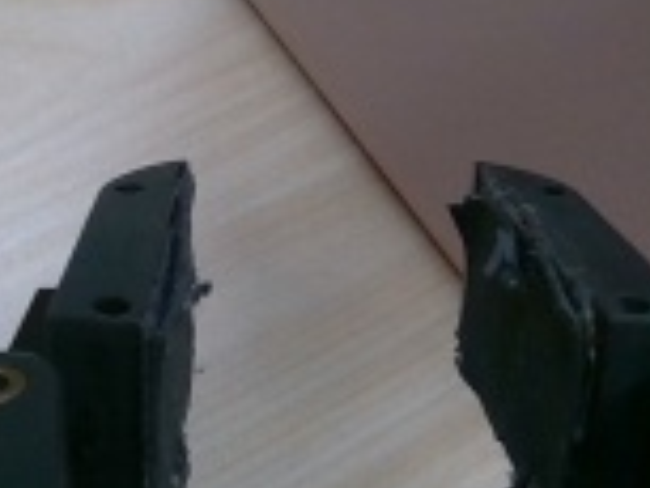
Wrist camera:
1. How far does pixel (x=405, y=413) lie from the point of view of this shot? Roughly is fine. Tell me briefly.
It's about 16 cm away.
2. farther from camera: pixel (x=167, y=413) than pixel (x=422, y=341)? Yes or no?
No
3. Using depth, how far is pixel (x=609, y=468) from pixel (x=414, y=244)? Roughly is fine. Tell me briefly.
They're about 10 cm apart.
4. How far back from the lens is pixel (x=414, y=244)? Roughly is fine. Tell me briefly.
It's 18 cm away.
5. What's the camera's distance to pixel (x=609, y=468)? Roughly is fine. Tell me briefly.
I'd say 8 cm.
